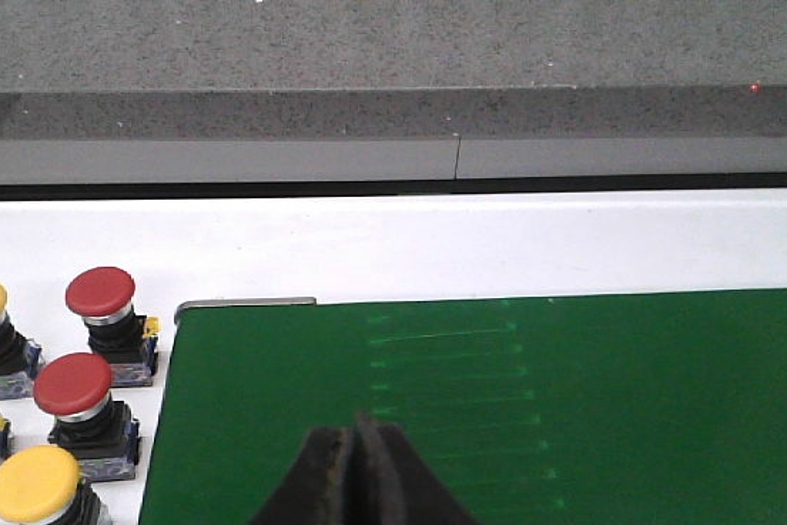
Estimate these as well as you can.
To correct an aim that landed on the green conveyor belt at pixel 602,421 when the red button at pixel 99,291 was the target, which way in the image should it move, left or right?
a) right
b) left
b
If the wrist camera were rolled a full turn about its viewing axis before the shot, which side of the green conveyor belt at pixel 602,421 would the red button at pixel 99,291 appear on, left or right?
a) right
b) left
b
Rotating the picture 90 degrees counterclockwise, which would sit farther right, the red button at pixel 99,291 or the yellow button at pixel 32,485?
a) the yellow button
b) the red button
a
